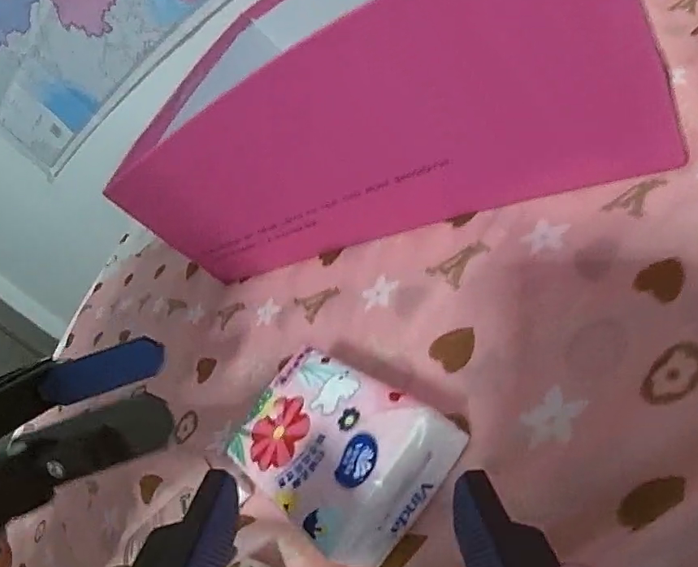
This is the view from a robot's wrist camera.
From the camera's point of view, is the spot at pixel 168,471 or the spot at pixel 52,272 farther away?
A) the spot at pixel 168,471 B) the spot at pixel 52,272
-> B) the spot at pixel 52,272
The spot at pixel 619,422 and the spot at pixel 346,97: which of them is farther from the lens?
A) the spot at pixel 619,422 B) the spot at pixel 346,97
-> B) the spot at pixel 346,97
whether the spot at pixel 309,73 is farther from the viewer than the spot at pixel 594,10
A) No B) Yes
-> B) Yes
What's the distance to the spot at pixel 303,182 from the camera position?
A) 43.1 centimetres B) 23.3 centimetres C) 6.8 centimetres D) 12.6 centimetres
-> B) 23.3 centimetres
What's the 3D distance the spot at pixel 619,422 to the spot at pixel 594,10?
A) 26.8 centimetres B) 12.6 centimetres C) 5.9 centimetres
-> B) 12.6 centimetres
